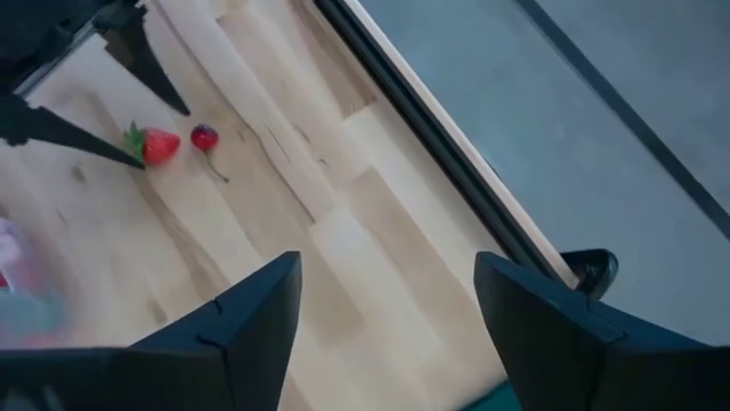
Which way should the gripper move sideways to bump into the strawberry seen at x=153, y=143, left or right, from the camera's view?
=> left
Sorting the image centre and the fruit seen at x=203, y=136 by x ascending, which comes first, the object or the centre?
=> the object
